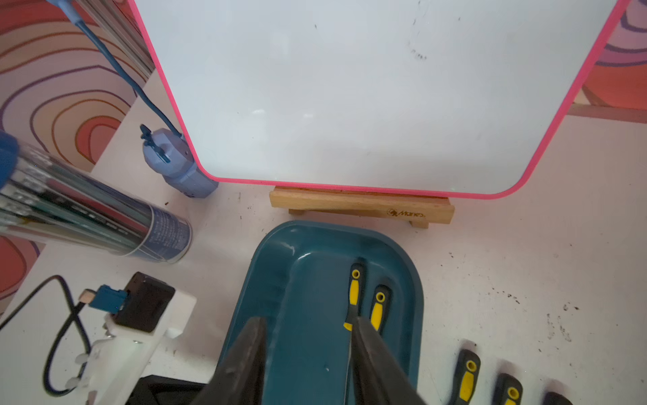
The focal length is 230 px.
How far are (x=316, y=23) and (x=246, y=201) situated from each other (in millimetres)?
225

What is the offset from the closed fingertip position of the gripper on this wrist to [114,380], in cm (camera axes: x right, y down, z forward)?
(-13.6, 6.1, 5.7)

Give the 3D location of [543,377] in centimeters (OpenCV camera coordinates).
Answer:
(21.8, 15.4, 21.4)

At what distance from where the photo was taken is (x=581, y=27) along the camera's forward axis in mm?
142

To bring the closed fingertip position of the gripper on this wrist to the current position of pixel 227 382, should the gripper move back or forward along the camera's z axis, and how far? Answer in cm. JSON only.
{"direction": "back", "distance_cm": 3.2}

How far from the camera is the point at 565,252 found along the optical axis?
9.67 inches

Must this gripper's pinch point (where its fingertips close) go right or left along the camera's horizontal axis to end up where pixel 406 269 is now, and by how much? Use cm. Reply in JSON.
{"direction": "right", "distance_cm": 9.0}

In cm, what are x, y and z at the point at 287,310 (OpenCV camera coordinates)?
(-3.1, 11.9, 26.8)

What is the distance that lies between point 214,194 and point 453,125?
0.31m

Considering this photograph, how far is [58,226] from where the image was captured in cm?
20.2

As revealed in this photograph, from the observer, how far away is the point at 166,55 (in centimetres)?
20.8

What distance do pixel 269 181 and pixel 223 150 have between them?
0.198 ft

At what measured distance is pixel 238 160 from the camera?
0.26 m

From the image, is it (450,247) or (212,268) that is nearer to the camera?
(450,247)

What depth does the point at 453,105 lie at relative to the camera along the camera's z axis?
18.5cm

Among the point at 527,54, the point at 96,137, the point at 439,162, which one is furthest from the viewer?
the point at 96,137

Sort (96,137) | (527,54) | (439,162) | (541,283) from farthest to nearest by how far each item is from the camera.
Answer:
(96,137) → (541,283) → (439,162) → (527,54)

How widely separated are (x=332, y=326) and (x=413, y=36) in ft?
0.86

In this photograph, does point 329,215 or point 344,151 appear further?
point 329,215

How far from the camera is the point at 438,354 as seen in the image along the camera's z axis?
0.765 feet

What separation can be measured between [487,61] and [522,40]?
2.0 centimetres

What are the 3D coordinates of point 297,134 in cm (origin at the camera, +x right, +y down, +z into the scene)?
(-1.7, -6.3, 22.7)

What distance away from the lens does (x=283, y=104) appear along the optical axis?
21.2 centimetres

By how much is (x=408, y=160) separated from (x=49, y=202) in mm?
320

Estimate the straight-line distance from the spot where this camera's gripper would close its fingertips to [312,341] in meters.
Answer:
0.18

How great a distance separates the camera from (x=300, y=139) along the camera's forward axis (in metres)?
0.23

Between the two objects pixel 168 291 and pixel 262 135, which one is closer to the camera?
pixel 168 291
